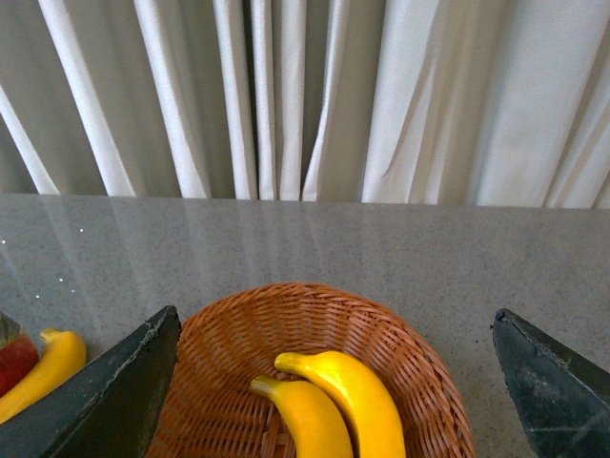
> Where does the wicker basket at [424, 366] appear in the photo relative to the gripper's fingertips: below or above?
below
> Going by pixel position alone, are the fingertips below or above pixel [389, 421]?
above
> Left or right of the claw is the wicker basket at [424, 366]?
right
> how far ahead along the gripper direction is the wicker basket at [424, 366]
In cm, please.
12.3 centimeters
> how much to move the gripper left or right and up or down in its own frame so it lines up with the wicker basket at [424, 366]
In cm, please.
8.2 centimeters to the right / 16.2 centimeters down
